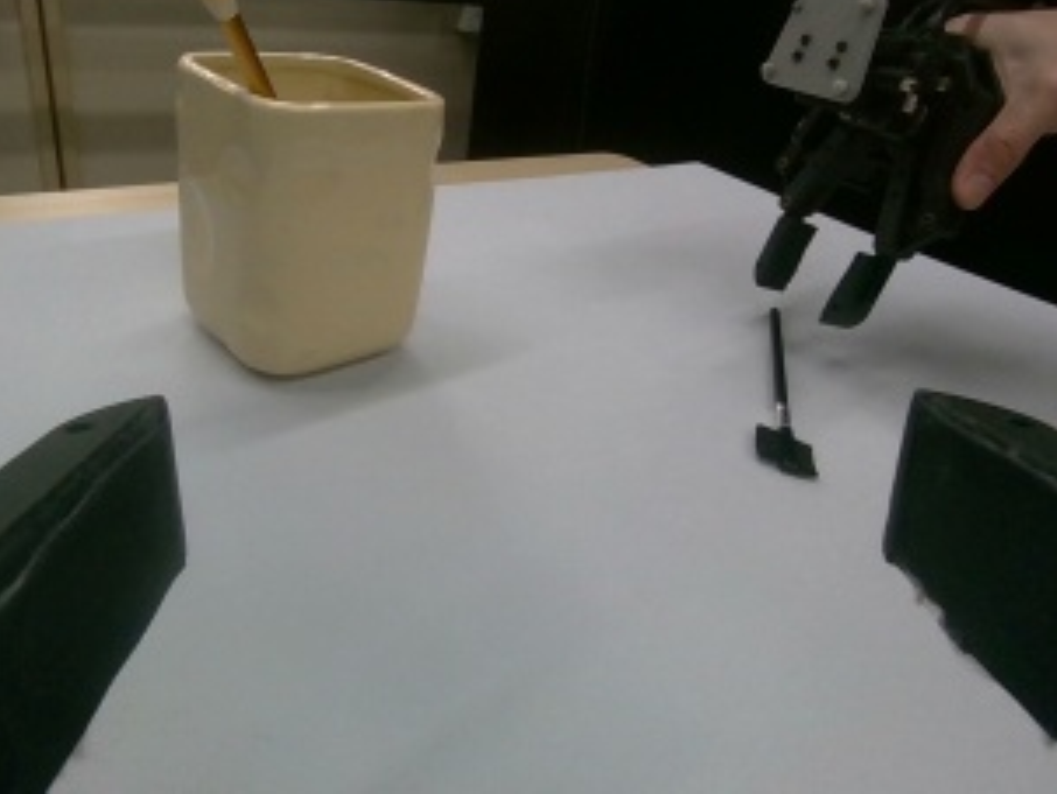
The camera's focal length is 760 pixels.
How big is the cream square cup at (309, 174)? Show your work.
Real size ≈ 13.6 cm
Edge pixels: (309, 54), (309, 372)
Size in pixels = 372 - 54 = 318 px
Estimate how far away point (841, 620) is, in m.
0.240
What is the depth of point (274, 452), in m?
0.269
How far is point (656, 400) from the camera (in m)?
0.339
